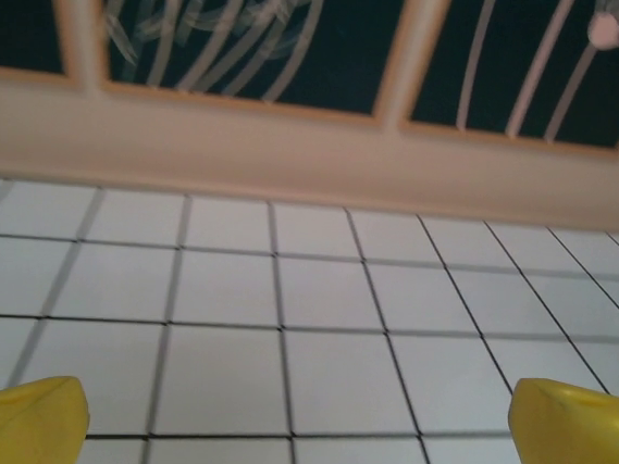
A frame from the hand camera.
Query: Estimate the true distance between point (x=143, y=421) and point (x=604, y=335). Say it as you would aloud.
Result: forty-six centimetres
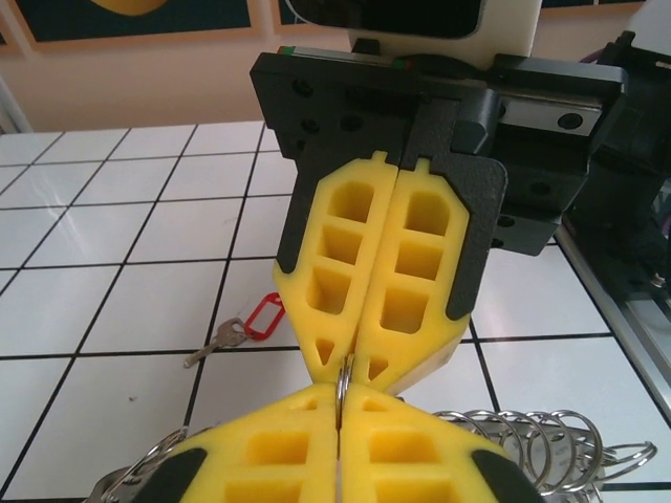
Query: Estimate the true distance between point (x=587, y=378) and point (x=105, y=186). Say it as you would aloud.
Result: fifty-two centimetres
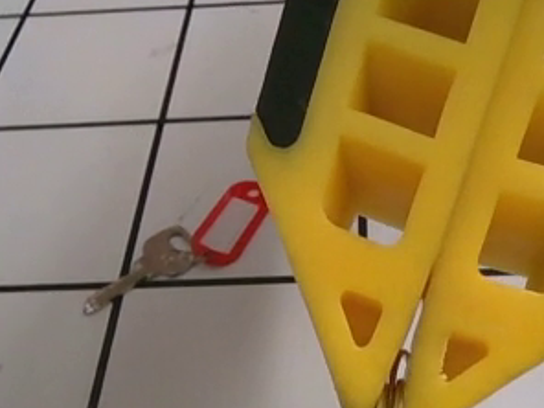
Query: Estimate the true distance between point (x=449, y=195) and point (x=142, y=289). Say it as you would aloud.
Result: twenty-four centimetres
